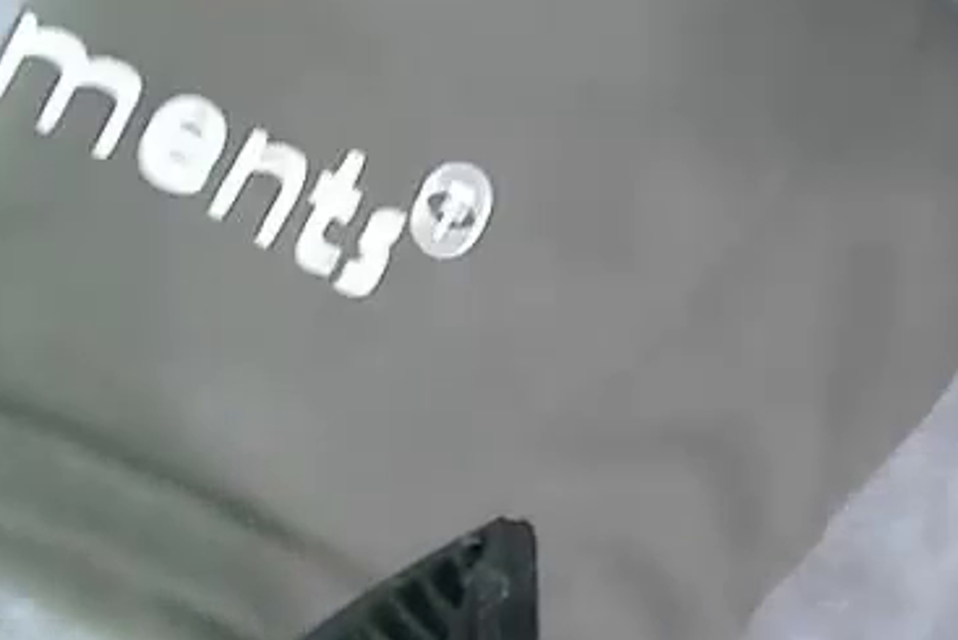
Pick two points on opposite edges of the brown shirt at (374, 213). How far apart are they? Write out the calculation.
Actual size ≈ 16.9 cm
Opposite edges: (22, 11), (852, 488)
Size in pixels = √((852 - 22)² + (488 - 11)²) = 957 px
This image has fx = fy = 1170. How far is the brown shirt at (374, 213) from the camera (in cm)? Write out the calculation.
Distance from the camera = focal length · actual size / size in pixels = 1170 · 16.9 / 957 = 20.7 cm
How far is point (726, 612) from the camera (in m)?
0.233
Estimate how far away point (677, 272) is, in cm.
21.1
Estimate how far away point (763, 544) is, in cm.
22.7
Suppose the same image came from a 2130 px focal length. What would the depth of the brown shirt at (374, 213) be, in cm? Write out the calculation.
Distance from the camera = focal length · actual size / size in pixels = 2130 · 16.9 / 957 = 37.6 cm
